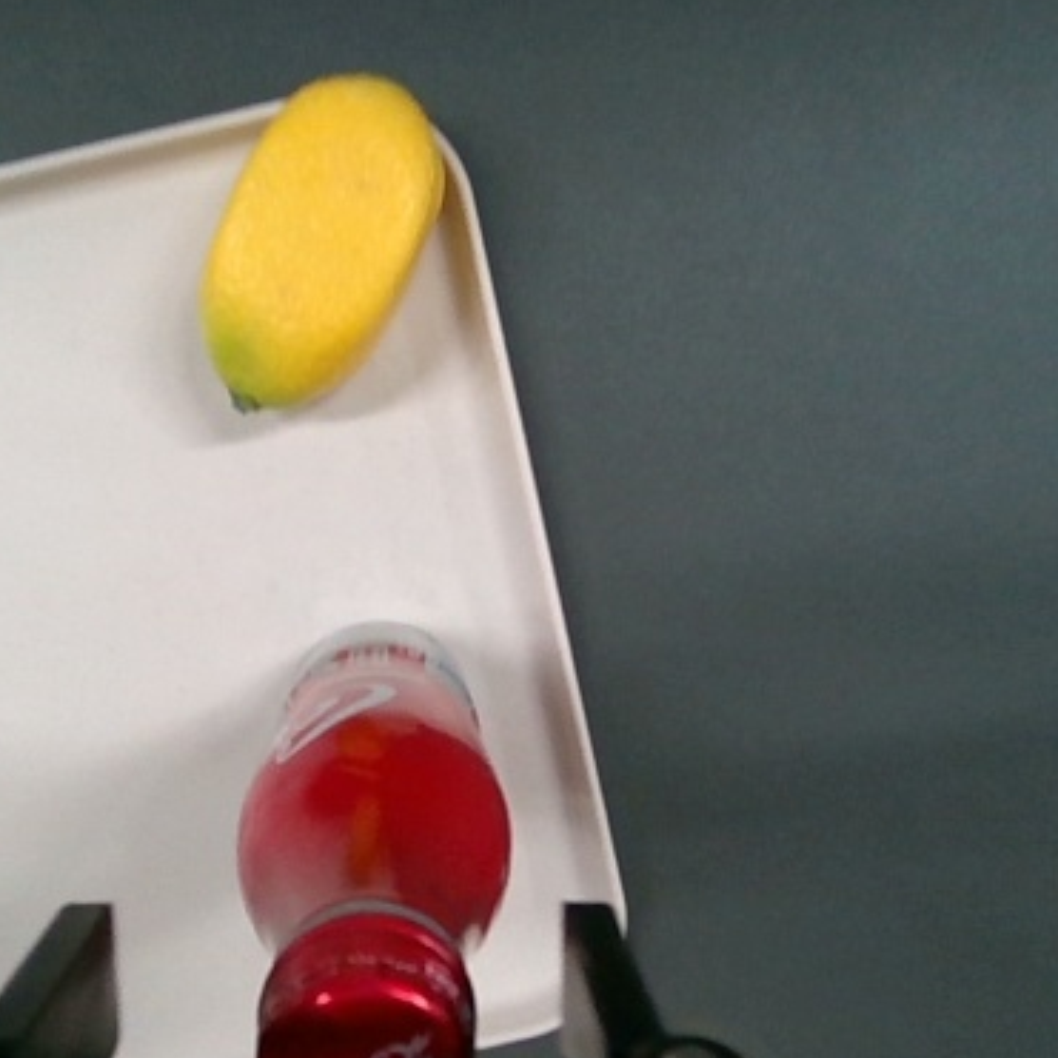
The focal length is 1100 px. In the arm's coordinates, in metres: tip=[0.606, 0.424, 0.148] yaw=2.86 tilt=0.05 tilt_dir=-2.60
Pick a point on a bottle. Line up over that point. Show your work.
Bottle: at (375, 834)
Going straight down, the gripper lands at: (323, 949)
Error right in the picture ~ 0.008 m
Error up in the picture ~ 0.004 m
Picture right, in the arm's axes = (cos(yaw), sin(yaw)) = (cos(2.86), sin(2.86)) = (-0.961, 0.278)
Picture up, in the arm's axes = (-sin(yaw), cos(yaw)) = (-0.278, -0.961)
Move = error right * picture right + error up * picture up = 0.008 * (-0.961, 0.278) + 0.004 * (-0.278, -0.961) = (-0.009, -0.002) m
Target = tip + move = (0.606, 0.424) + (-0.009, -0.002) = (0.597, 0.422) m
Length of the move = sqrt((-0.009)**2 + (-0.002)**2) = 0.009 m
Lined up before moving (within 0.02 m)? 0.009 < 0.02, so yes
